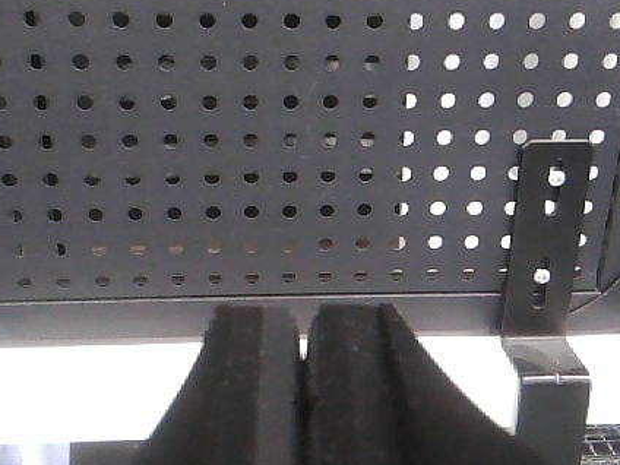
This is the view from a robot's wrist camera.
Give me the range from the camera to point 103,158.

0.299 m

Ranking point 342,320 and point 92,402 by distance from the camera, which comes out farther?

point 92,402

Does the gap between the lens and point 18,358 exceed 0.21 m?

yep

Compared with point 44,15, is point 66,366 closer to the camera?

nope

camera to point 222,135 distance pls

0.298 m

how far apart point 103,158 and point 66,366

0.095 m

